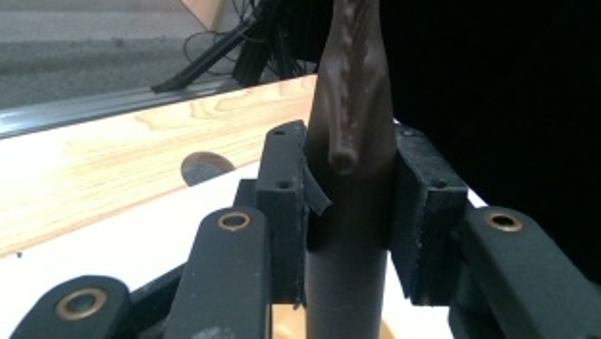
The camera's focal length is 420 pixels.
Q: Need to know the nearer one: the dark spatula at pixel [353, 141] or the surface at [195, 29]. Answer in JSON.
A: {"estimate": "dark spatula at pixel [353, 141]"}
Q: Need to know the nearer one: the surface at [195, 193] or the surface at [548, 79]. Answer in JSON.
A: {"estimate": "surface at [195, 193]"}
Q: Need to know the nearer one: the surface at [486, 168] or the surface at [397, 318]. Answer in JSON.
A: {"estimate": "surface at [397, 318]"}
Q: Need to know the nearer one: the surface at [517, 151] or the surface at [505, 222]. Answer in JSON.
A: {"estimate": "surface at [505, 222]"}
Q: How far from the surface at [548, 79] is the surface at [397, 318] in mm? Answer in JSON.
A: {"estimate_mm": 882}
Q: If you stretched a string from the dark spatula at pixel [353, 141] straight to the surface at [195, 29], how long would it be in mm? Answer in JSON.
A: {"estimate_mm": 1837}
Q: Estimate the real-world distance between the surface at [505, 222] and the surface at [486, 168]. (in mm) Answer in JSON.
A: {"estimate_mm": 1123}
